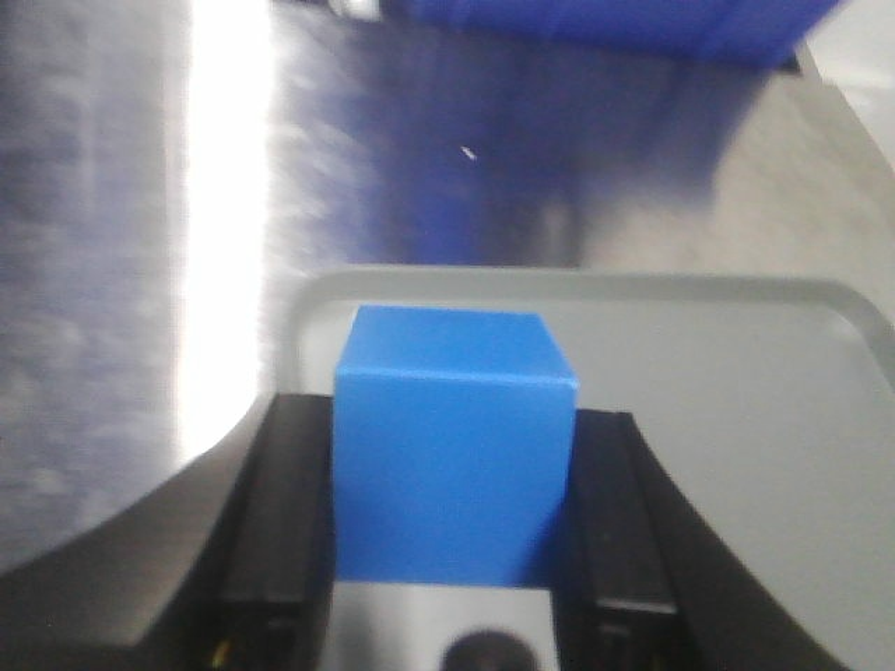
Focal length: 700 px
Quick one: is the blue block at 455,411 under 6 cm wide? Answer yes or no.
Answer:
Yes
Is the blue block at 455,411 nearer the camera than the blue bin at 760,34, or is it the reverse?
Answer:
The blue block
